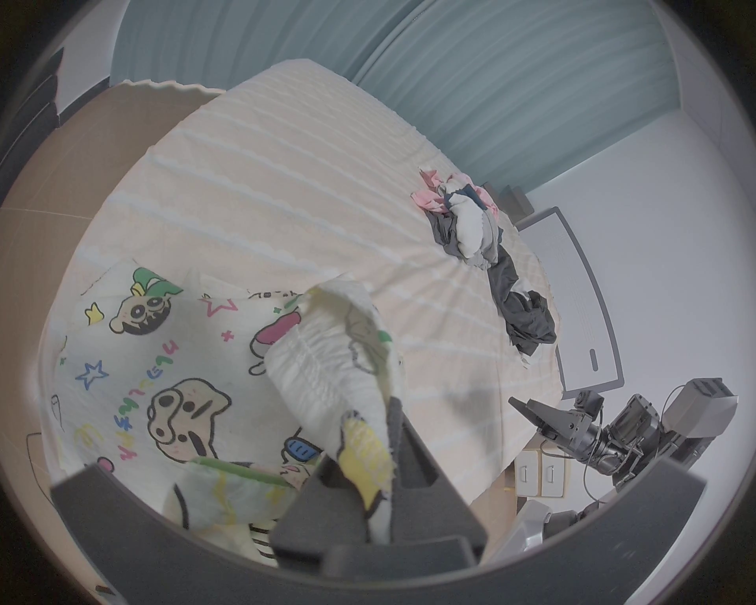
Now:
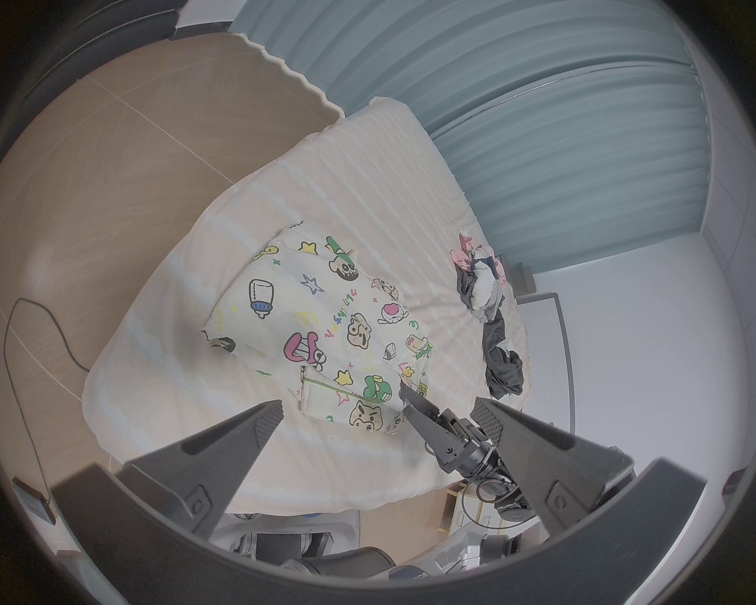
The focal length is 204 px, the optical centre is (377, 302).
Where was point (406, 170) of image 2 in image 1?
[310, 118]
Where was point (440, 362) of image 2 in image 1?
[434, 358]
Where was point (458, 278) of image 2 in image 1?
[433, 225]
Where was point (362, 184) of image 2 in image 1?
[225, 158]
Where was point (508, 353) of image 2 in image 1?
[527, 296]
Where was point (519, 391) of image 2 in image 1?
[552, 339]
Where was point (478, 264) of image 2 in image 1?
[454, 198]
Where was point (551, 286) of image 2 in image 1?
[549, 201]
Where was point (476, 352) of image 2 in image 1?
[487, 311]
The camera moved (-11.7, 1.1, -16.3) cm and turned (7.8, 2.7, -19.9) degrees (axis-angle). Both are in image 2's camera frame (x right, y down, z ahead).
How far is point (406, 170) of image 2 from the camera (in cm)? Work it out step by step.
Match in image 1: (310, 118)
Lens distortion: too large to triangulate
Depth ≈ 57.4 cm
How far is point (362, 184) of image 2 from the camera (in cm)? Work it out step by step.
Match in image 1: (225, 158)
Lens distortion: too large to triangulate
Depth ≈ 39.5 cm
